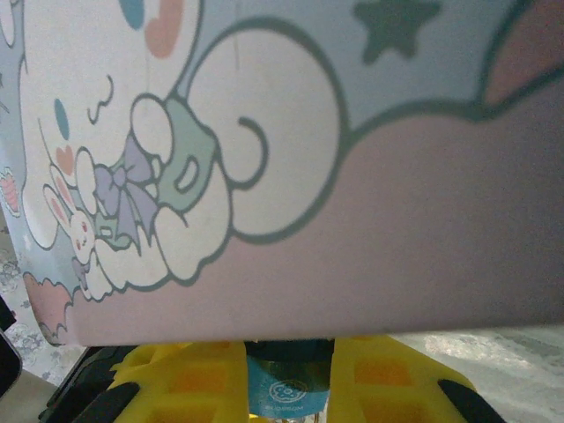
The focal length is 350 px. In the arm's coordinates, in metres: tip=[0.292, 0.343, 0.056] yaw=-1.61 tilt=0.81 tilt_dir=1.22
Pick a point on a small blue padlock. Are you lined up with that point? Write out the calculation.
Small blue padlock: pixel (287, 388)
Spot straight below the gripper: (287, 342)
Gap right in the image ≈ 0.007 m
Gap up in the image ≈ -0.006 m
Image right, in the arm's axes = (cos(yaw), sin(yaw)) = (cos(-1.61), sin(-1.61)) = (-0.039, -0.999)
Image up, in the arm's axes = (-sin(yaw), cos(yaw)) = (0.999, -0.039)
Move = gap right × image right + gap up × image up = 0.007 × (-0.039, -0.999) + (-0.006) × (0.999, -0.039) = (-0.006, -0.007) m
Goal = tip + move = (0.292, 0.343) + (-0.006, -0.007) = (0.286, 0.336) m
Length of the move = √((-0.006)² + (-0.007)²) = 0.009 m
Lined up (within 0.02 m)? 0.009 < 0.02, so yes
